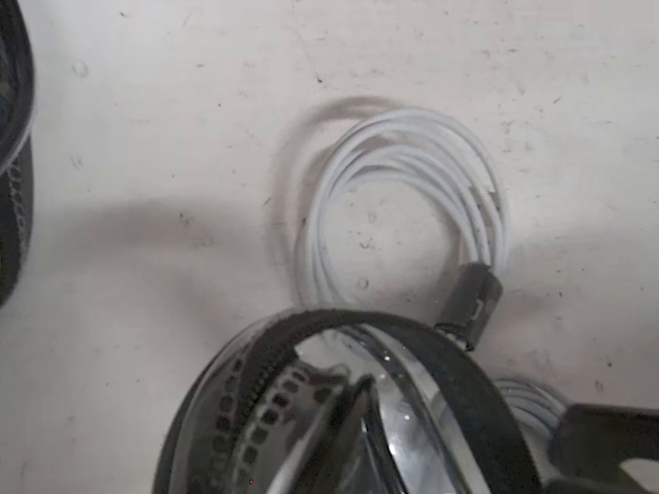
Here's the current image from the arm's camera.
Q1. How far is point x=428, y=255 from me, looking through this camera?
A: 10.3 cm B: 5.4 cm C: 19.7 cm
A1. C

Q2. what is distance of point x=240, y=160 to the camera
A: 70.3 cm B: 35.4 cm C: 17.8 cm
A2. C

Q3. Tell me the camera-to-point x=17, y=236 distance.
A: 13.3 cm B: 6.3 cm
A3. A

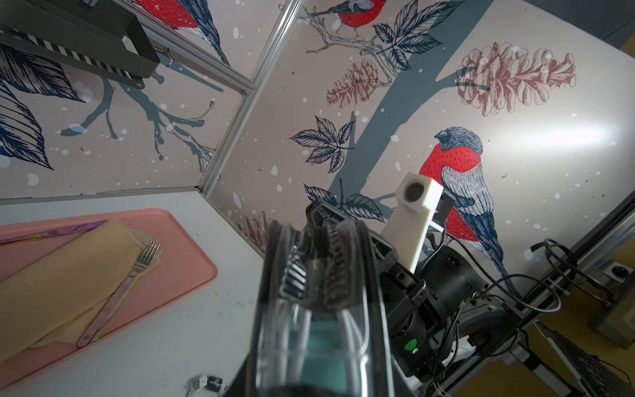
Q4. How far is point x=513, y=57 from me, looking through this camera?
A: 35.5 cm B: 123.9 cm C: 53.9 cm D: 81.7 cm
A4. C

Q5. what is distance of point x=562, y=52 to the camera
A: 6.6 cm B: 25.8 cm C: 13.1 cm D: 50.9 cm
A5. D

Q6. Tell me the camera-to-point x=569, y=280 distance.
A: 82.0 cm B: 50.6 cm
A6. B

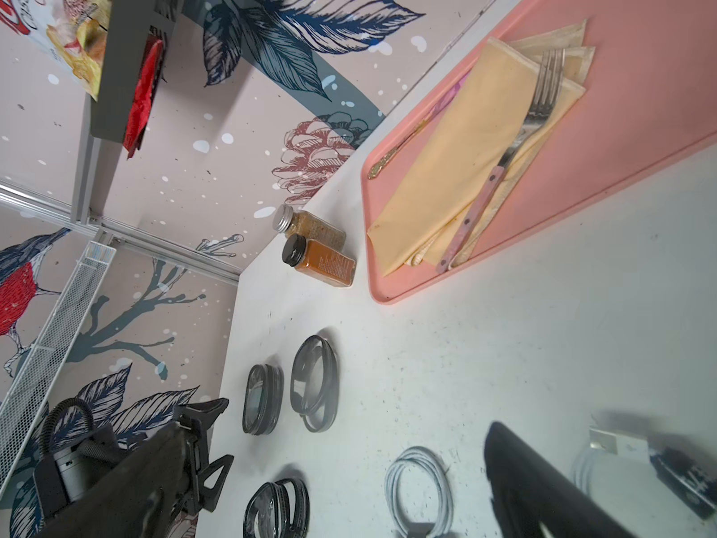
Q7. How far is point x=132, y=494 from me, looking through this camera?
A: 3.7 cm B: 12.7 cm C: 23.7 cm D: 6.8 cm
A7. D

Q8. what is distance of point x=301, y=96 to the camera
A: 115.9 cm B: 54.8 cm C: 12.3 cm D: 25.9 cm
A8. B

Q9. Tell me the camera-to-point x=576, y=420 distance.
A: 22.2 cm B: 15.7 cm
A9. A

